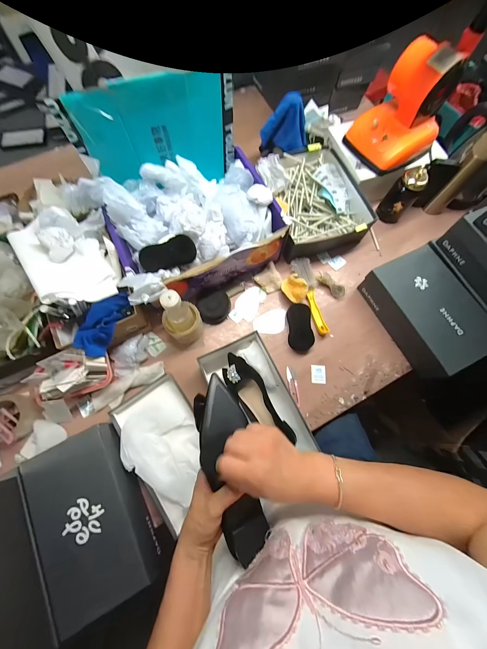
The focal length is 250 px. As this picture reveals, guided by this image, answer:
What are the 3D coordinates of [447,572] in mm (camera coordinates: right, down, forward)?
(158, 192, 190)

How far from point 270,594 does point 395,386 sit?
3.152 feet

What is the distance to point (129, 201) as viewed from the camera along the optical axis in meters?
0.57

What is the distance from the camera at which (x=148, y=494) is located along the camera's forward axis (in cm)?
54.0

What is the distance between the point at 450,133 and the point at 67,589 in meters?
1.43

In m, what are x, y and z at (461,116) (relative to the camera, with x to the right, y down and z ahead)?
(0.626, -0.599, 0.705)

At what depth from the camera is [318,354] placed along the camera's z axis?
2.151ft

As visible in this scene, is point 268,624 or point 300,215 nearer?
point 268,624

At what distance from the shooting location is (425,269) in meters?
0.61

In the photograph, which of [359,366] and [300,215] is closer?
[359,366]

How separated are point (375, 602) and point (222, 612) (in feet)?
0.44

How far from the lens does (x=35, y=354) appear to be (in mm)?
540

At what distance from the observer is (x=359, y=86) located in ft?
2.79

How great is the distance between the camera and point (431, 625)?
16.2 cm

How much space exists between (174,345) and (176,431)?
21.5cm

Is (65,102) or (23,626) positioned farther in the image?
(65,102)

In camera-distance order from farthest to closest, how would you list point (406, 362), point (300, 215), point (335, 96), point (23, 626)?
1. point (335, 96)
2. point (300, 215)
3. point (406, 362)
4. point (23, 626)

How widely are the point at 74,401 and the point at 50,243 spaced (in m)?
0.38

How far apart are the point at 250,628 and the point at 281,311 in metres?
0.57

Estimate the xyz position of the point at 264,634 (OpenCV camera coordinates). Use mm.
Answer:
(17, 243, 193)

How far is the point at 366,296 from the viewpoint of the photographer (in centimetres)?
68.5

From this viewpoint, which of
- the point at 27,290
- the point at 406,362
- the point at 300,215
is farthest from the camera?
the point at 300,215

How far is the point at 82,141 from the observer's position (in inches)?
20.03
